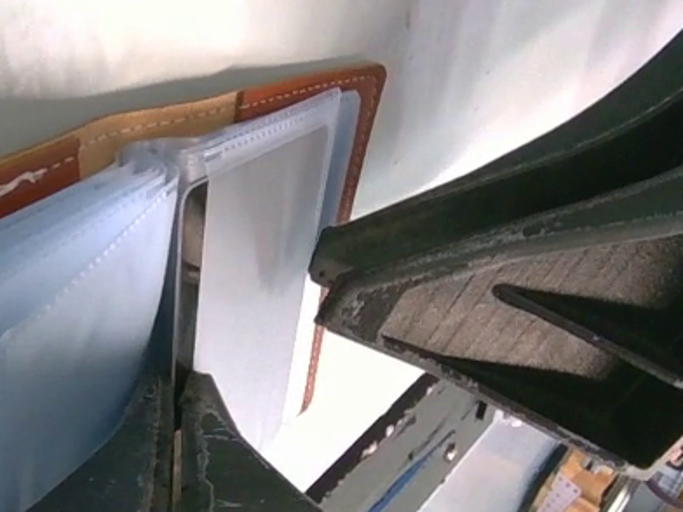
Prompt: the point at (86, 310) further from lens than the point at (267, 134)
Response: Nope.

Prompt: Is the point at (439, 126) further away from the camera than the point at (243, 220)?
Response: Yep.

Prompt: Tell me the distance between the camera and the point at (365, 9). [centimetres]
Response: 17.5 cm.

Prompt: Please tell me whether the point at (640, 168) or the point at (293, 147) is farther from the camera.
Response: The point at (640, 168).

Prompt: I want to know how far the point at (86, 310) is from the point at (293, 147). [centimetres]
Response: 6.5 cm.

Prompt: how far between the point at (243, 220) and the point at (640, 168)
[centimetres]
Response: 9.5 cm.

